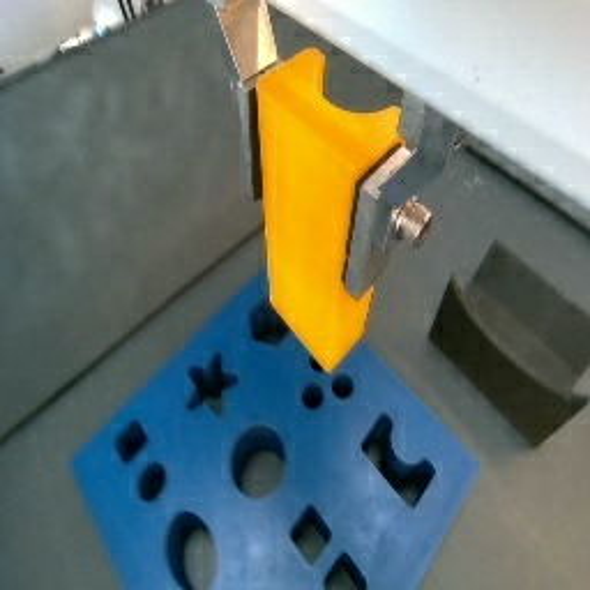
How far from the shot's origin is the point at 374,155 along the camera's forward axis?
0.110m

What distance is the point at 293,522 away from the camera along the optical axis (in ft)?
0.852

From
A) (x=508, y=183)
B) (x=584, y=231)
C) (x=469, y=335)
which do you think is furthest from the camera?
(x=508, y=183)

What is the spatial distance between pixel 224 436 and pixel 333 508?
94mm

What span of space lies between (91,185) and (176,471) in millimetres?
236

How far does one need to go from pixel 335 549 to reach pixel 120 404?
0.772 feet

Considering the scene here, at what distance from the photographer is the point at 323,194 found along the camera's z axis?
0.123 metres

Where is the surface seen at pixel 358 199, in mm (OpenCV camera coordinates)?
(22, -24, 115)

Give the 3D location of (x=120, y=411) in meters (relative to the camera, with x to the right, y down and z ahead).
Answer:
(-0.141, 0.072, 0.304)

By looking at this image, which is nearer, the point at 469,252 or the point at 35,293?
the point at 35,293

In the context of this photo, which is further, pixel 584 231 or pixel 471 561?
pixel 584 231

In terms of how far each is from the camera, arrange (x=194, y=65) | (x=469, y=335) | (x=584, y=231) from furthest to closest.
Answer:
(x=584, y=231) > (x=194, y=65) > (x=469, y=335)

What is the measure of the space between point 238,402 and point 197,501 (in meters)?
0.065

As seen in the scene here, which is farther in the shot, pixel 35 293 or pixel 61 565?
pixel 35 293

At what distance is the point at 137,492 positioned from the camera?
274 millimetres

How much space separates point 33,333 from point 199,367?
17.6 centimetres

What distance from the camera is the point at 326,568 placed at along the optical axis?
0.806 ft

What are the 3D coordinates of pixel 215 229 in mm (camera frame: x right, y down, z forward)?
(-86, -60, 425)

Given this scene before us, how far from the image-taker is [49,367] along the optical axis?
359 millimetres

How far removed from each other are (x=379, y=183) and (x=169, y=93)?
0.359m

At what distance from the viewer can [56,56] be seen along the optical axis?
35.3 cm

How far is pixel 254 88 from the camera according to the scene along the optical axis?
5.08 inches

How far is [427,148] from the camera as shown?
9.5 centimetres
